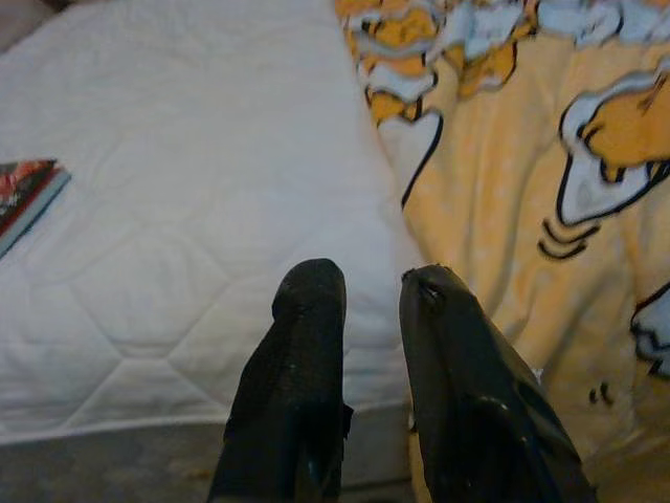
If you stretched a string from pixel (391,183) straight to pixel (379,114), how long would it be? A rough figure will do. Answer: 8 cm
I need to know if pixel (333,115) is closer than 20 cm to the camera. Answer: no
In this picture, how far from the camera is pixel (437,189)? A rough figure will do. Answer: 34 cm
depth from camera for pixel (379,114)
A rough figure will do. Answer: 43 cm
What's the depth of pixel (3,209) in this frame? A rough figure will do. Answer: 45 cm
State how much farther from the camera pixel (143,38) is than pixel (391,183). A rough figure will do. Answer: 44 cm
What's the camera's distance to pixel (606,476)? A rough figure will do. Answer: 40 cm
